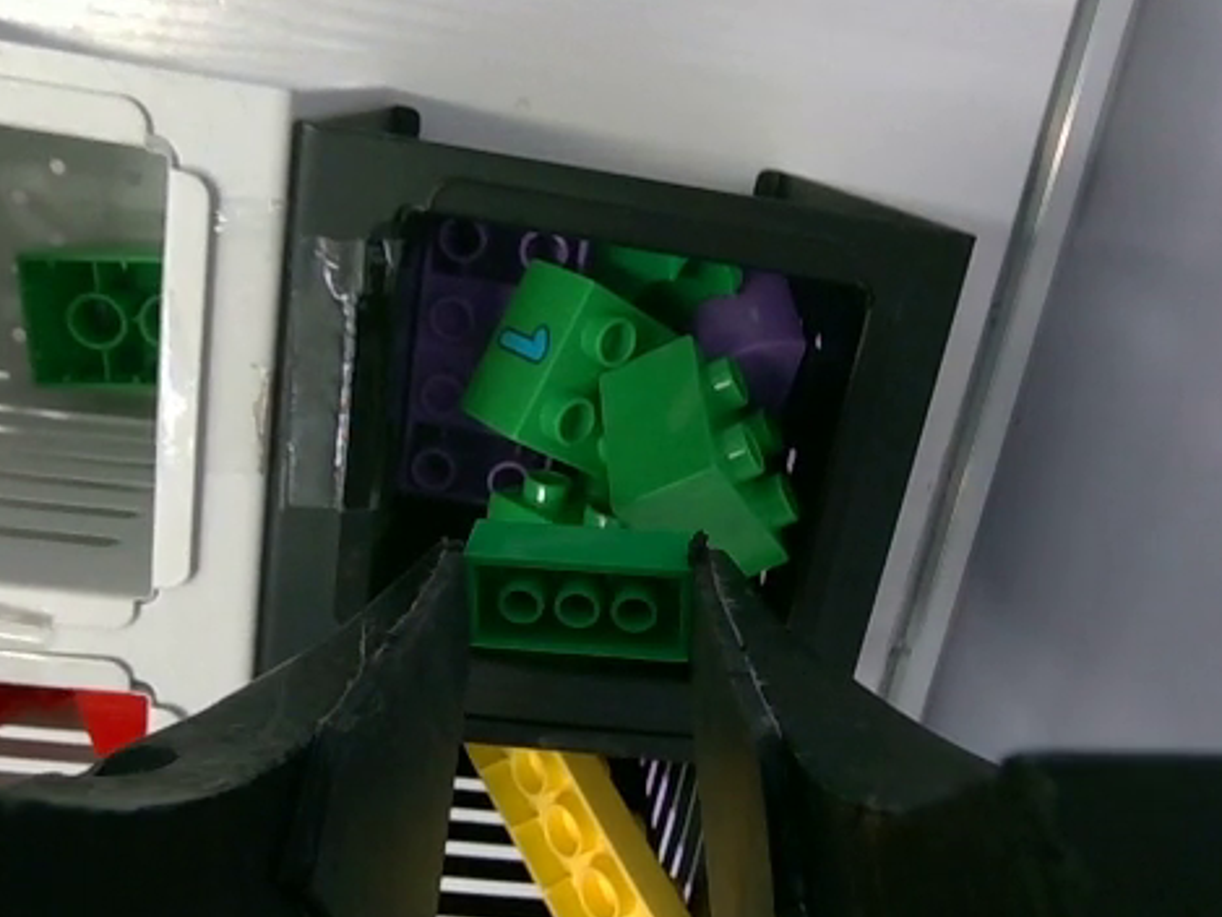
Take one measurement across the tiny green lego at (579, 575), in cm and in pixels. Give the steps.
True span ≈ 1.8 cm
Edge pixels: (574, 652), (583, 527)
Span in the image = √((583 - 574)² + (652 - 527)²) = 125 px
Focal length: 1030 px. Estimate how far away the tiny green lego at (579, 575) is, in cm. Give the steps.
Distance = focal length × true span / span in the image = 1030 × 1.8 / 125 = 14.8 cm
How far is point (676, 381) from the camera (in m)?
0.180
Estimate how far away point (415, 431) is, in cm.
20.3
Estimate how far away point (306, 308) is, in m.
0.158
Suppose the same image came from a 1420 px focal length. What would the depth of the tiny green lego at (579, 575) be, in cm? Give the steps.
Distance = focal length × true span / span in the image = 1420 × 1.8 / 125 = 20.4 cm
